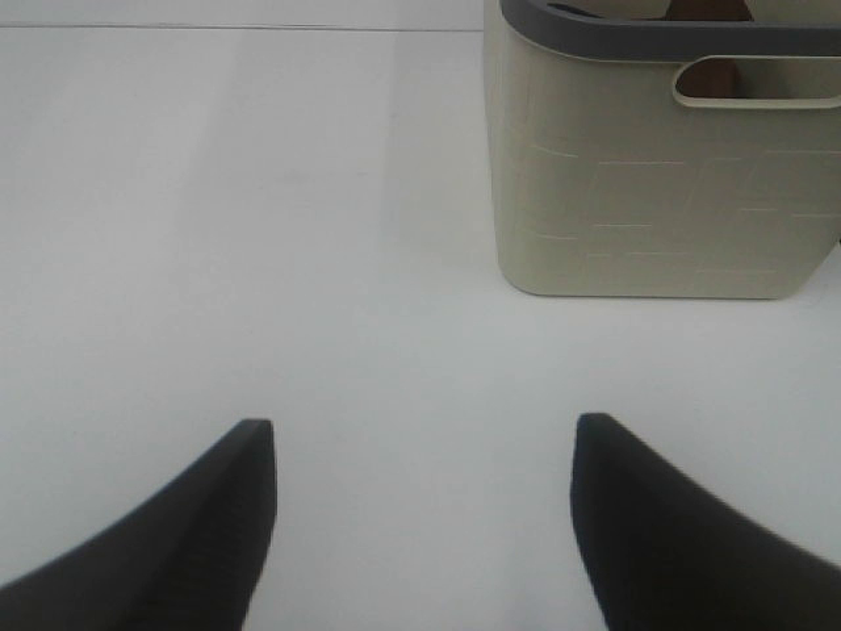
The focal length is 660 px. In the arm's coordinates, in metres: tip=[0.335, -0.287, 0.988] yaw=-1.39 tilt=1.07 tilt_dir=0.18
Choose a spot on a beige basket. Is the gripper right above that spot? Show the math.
Beige basket: at (659, 172)
Where the gripper would land: below the image
Gap right in the image ≈ 0.132 m
Gap up in the image ≈ 0.224 m
Image right, in the arm's axes = (cos(yaw), sin(yaw)) = (cos(-1.39), sin(-1.39)) = (0.180, -0.984)
Image up, in the arm's axes = (-sin(yaw), cos(yaw)) = (0.984, 0.180)
Move = gap right · image right + gap up · image up = 0.132 · (0.180, -0.984) + 0.224 · (0.984, 0.180) = (0.244, -0.090) m
New position = tip + move = (0.335, -0.287) + (0.244, -0.090) = (0.579, -0.377) m
Distance to move = √(0.244² + (-0.090)²) = 0.260 m
Lined up (within 0.02 m)? 0.260 ≥ 0.02, so no
